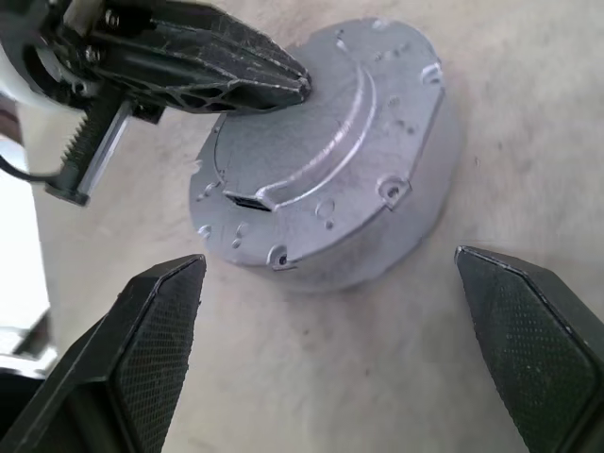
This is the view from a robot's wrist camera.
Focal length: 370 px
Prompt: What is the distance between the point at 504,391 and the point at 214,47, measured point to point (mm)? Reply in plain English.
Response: Straight line: 115 mm.

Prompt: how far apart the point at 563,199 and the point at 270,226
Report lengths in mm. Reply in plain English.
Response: Looks like 80 mm.

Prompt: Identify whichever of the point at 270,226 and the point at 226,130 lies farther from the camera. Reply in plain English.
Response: Looks like the point at 226,130.

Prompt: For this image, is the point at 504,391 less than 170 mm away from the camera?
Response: Yep

